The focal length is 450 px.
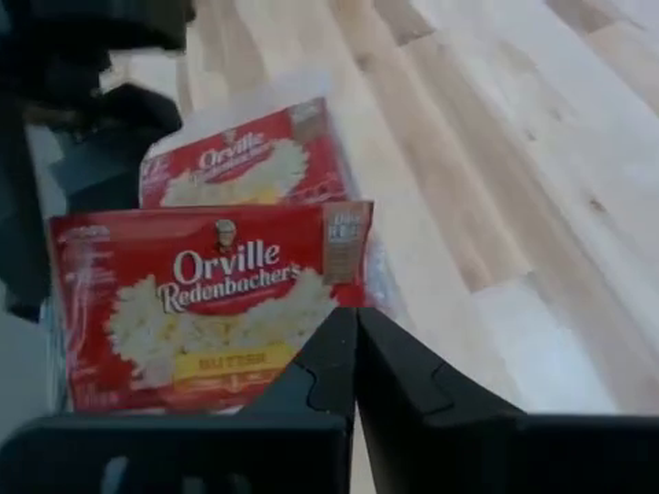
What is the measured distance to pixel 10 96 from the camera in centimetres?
15.6

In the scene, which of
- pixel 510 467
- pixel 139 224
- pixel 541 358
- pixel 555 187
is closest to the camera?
pixel 510 467

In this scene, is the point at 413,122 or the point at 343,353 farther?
the point at 413,122

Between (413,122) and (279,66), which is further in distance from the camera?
(279,66)

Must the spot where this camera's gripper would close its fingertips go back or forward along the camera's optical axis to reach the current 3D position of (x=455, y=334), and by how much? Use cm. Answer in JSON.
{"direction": "forward", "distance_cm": 19.0}

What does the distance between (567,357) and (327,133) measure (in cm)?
21.2

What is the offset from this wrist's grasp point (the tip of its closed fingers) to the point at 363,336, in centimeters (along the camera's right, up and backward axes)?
(0.0, 0.1, 2.0)

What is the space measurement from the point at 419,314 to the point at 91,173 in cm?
22.3

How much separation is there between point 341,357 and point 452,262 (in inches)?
10.26

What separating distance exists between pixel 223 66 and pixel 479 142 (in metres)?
0.311

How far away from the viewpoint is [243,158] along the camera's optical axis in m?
0.330

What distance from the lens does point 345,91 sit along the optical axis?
1.426 ft

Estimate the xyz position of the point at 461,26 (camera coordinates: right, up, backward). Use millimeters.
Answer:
(126, 211, -432)

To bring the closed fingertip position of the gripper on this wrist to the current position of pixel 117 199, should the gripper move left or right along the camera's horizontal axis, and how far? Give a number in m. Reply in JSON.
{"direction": "left", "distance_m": 0.119}

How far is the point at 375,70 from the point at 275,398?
42.3 cm

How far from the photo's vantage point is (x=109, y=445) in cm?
3.4

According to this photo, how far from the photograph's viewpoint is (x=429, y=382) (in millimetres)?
69

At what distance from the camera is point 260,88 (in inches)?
18.66

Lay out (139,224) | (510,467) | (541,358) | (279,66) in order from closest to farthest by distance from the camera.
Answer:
(510,467), (139,224), (541,358), (279,66)

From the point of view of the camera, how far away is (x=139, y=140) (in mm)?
236

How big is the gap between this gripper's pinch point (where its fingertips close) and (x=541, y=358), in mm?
215

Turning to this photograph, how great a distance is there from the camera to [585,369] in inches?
10.57

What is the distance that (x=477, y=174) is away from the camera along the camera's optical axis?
352 mm

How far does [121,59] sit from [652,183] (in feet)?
2.009

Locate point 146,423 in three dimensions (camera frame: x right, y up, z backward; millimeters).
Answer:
(-15, -14, -35)

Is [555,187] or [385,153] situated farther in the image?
[385,153]

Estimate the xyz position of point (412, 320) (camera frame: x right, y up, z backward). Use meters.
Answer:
(0.057, -0.051, -0.311)
